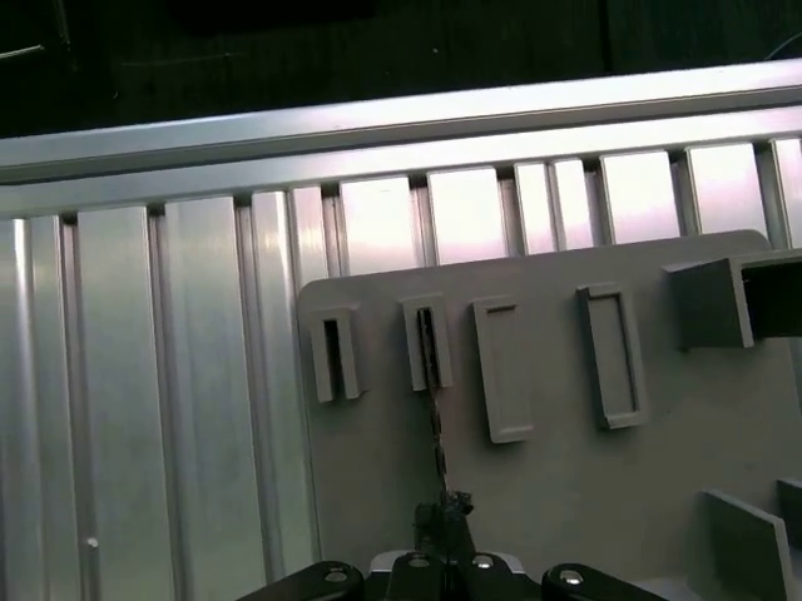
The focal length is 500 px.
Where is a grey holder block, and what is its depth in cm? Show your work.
Pixel: (736, 301)
Opposite edges: (733, 256), (746, 347)
Apparent span = √((746 − 733)² + (347 − 256)²) = 92 px
Real span ≈ 3.3 cm
Depth = focal length × real span ÷ apparent span = 500 × 3.3 ÷ 92 = 17.9 cm
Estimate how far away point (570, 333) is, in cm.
21.1
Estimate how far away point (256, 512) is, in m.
0.212
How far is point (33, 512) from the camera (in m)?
0.212
